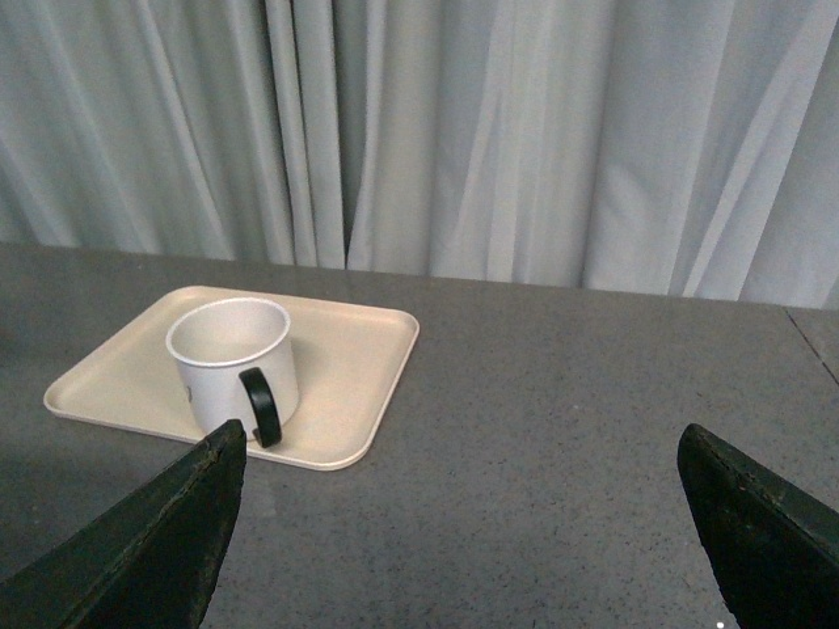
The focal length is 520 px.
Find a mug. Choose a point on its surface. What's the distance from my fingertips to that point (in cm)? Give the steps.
Where the fingertips would meet: at (460, 438), depth ≈ 10.0 cm
Mug: at (228, 346), depth ≈ 46.2 cm
Ahead = object depth - fingertip depth = 46.2 - 10.0 = 36.2 cm
Right of the fingertips ≈ -17.7 cm
Down from the fingertips ≈ 0.0 cm
Distance = sqrt(ahead^2 + right^2 + down^2) = sqrt(36.2^2 + (-17.7)^2 + 0.0^2) = 40.3 cm
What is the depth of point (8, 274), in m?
0.69
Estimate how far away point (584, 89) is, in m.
0.52
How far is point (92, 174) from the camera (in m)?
0.69
